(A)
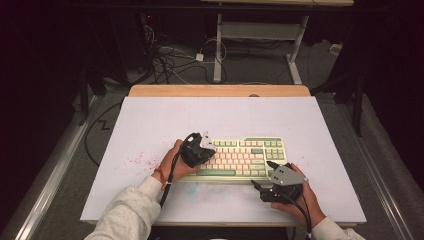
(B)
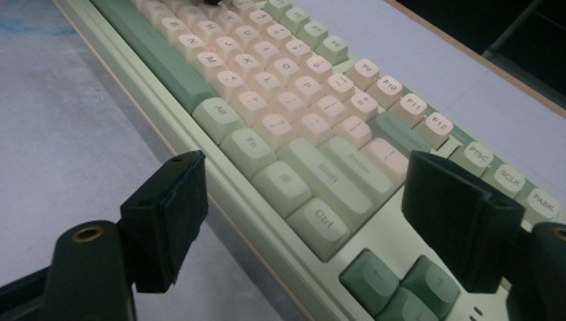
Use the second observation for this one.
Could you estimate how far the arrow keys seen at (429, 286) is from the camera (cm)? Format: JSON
{"estimate_cm": 11.2}

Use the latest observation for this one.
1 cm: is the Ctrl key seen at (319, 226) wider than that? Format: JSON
{"estimate": true}

